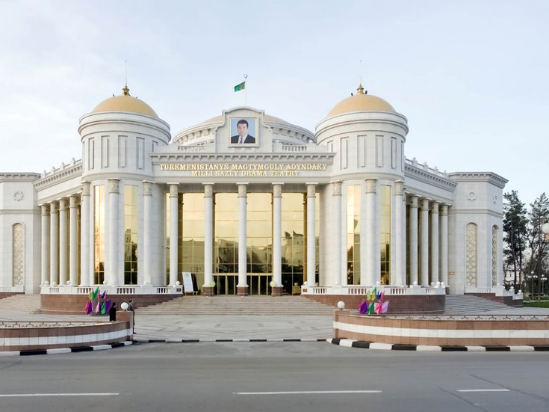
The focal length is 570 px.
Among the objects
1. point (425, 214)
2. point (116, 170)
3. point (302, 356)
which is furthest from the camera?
point (425, 214)

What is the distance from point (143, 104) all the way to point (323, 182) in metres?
16.0

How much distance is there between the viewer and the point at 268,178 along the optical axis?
46.8 m

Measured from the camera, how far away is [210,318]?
1406 inches

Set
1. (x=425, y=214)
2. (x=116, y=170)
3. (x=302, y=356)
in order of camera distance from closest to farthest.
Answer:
(x=302, y=356)
(x=116, y=170)
(x=425, y=214)

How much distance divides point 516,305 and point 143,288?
36.8 meters

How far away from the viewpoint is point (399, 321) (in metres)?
20.1

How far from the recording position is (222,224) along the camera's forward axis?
5045 centimetres

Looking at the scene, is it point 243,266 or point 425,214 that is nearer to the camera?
point 243,266

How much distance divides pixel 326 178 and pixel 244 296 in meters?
11.7

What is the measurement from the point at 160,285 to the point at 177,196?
751 cm

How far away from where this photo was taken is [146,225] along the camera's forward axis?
44.8 metres

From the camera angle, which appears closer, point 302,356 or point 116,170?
point 302,356

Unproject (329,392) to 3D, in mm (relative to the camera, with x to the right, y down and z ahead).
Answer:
(1070, 3677, 11513)

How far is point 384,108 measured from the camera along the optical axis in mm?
46241

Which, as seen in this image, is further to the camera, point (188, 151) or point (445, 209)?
point (445, 209)

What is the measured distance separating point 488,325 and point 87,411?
14.3 meters

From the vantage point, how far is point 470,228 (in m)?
59.0

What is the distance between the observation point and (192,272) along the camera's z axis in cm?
4977

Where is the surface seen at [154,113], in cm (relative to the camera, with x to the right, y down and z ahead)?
(-994, -765, 4688)

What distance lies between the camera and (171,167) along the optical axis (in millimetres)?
46171

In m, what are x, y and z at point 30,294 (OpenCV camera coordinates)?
(-22.96, 8.37, 52.97)

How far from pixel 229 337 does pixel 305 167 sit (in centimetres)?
2537
